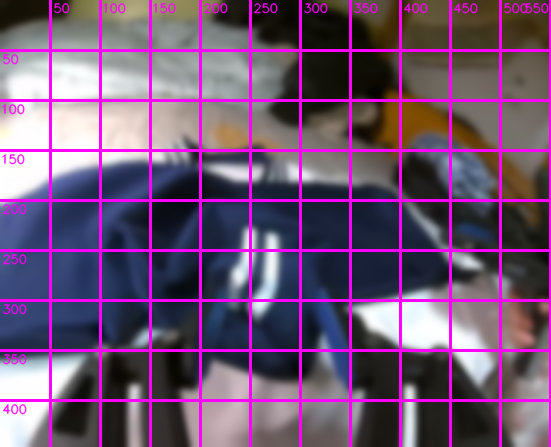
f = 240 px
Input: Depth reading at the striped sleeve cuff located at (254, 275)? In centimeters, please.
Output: about 17.0 cm
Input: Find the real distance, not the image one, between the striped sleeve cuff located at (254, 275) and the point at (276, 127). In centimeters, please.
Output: about 45.6 cm
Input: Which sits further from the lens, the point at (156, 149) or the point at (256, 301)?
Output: the point at (156, 149)
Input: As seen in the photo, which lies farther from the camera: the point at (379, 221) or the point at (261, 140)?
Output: the point at (261, 140)
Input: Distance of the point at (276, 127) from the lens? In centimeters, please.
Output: about 54.1 cm
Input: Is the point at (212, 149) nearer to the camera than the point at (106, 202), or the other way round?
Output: the point at (106, 202)
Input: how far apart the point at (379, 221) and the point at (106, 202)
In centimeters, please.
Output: about 31.9 cm
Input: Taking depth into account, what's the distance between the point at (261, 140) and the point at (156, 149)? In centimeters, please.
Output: about 21.1 cm
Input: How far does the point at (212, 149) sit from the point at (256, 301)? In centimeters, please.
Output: about 29.4 cm
